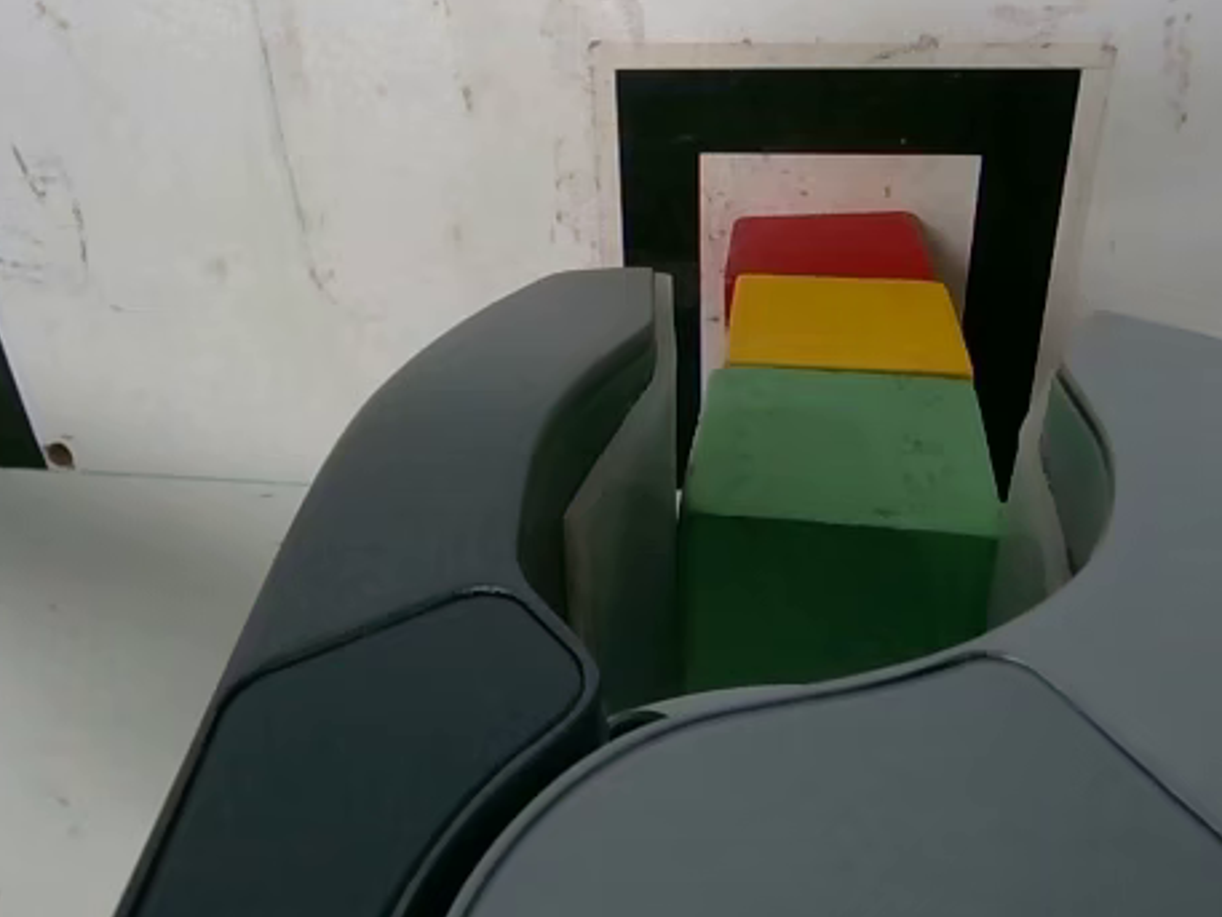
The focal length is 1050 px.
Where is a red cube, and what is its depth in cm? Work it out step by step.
Position in the image: (867, 244)
Edge pixels: (726, 267), (924, 234)
Size in pixels = sqrt((924 - 726)**2 + (267 - 234)**2) = 201 px
Real size ~ 4.3 cm
Depth = focal length * real size / size in pixels = 1050 * 4.3 / 201 = 22.5 cm
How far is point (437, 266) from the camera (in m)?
0.252
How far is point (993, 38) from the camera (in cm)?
21.3
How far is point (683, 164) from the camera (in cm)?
23.3
